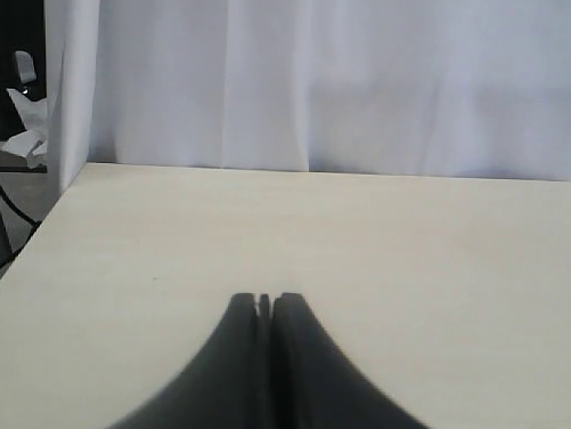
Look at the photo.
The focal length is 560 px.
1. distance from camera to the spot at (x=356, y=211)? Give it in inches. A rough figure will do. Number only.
24
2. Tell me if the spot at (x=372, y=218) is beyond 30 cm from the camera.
yes
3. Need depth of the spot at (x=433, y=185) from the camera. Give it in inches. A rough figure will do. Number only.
26
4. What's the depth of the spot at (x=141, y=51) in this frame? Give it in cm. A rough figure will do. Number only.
63
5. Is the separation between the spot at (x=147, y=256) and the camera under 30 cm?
no
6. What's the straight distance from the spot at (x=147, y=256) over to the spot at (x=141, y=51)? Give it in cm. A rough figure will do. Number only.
25
